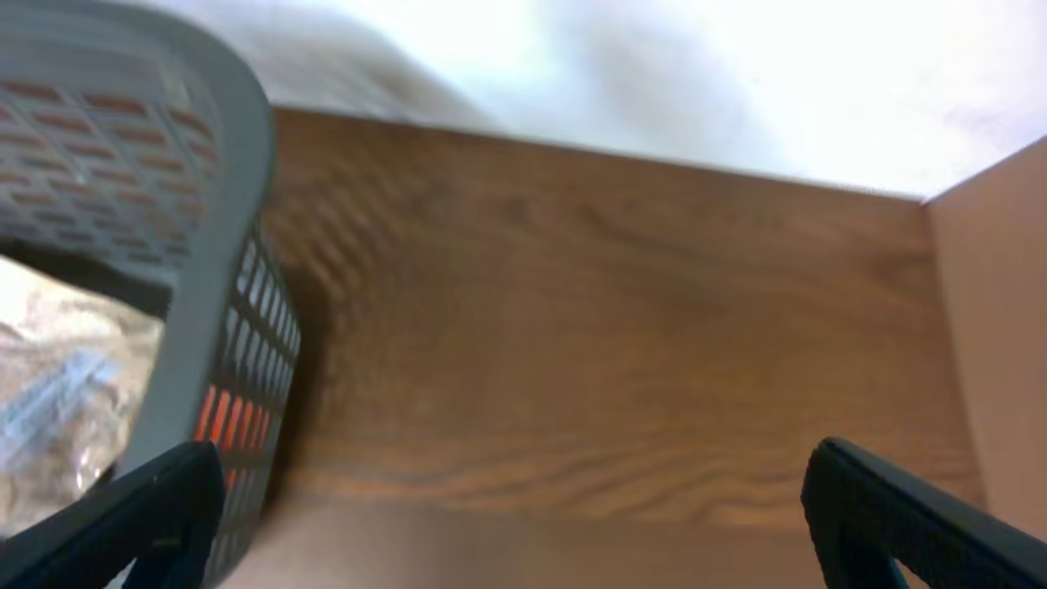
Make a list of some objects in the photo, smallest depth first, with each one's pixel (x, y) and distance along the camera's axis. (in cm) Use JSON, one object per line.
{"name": "gray plastic basket", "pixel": [133, 141], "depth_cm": 26.9}
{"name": "clear plastic package", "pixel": [76, 365], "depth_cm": 35.9}

